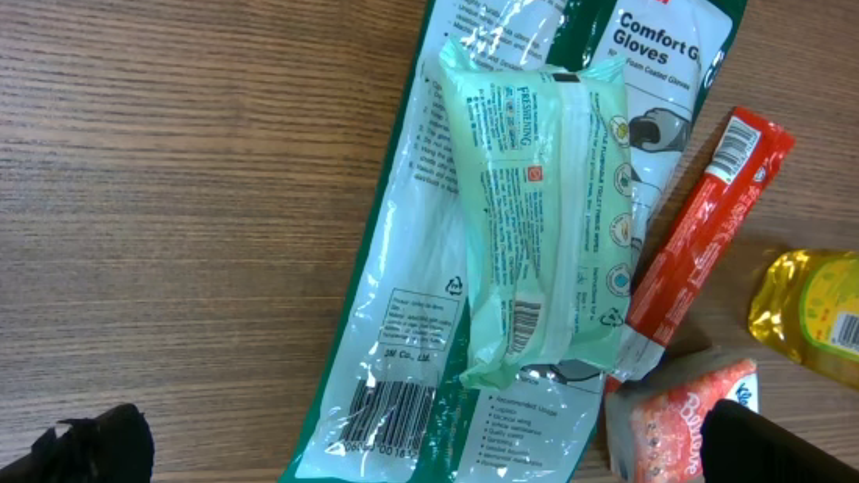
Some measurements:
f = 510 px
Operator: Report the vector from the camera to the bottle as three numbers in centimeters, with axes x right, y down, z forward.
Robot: (18.8, 2.5, 23.2)
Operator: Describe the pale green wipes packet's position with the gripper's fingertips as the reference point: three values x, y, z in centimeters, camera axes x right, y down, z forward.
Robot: (3.6, -7.8, 8.4)
